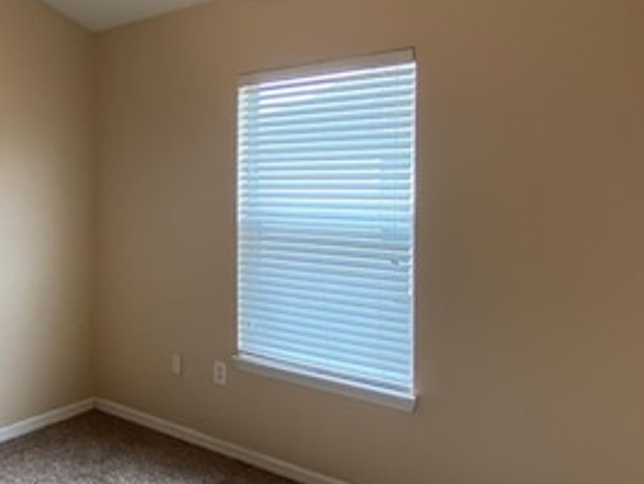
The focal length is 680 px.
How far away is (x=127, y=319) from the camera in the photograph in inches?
154

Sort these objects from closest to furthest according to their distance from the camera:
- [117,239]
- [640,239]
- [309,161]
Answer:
[640,239], [309,161], [117,239]

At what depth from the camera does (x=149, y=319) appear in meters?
3.83

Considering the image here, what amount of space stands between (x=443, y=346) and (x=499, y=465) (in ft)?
1.56

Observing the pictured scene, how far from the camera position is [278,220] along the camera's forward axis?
11.1ft

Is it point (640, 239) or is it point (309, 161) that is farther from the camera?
point (309, 161)

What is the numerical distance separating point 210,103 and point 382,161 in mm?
994

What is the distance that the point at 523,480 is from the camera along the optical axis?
288 cm

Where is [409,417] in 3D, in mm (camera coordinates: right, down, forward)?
(318, 723, 3079)

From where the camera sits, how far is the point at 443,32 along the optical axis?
2.88 meters

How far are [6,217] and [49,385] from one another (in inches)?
41.1

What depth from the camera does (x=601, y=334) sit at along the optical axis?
2710 millimetres

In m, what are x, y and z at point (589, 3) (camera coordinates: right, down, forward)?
(0.88, -0.84, 2.63)

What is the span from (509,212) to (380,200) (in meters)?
0.52

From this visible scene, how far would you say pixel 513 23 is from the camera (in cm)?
276

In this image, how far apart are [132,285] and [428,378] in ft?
5.78

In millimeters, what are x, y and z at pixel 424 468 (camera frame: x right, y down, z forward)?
(371, 924, 3068)

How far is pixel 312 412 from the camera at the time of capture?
3335 millimetres

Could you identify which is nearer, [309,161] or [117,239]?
[309,161]

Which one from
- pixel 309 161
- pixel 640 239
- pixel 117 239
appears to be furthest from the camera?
pixel 117 239

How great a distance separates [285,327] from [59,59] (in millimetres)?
1993

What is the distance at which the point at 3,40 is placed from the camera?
3334mm
